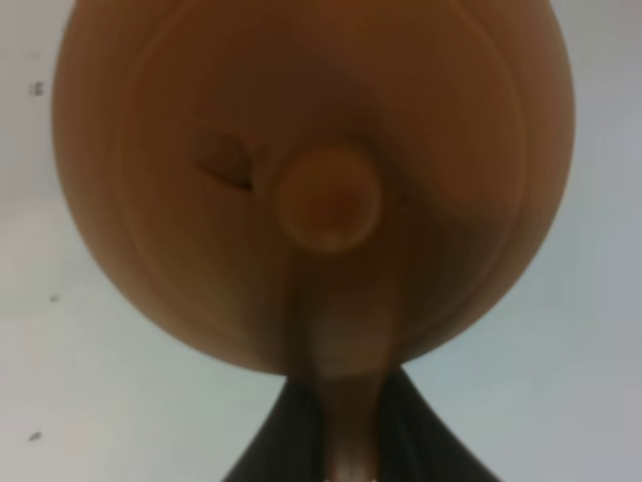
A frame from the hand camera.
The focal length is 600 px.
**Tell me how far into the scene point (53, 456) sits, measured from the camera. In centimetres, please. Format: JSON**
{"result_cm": 24}

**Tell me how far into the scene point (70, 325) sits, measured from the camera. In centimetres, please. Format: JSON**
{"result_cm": 22}

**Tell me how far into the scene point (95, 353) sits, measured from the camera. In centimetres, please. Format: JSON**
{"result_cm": 22}

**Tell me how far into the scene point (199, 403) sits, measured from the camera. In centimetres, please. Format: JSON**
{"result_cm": 24}

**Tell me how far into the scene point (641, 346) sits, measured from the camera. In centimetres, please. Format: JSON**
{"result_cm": 22}

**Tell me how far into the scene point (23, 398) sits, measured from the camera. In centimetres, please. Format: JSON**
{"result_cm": 23}

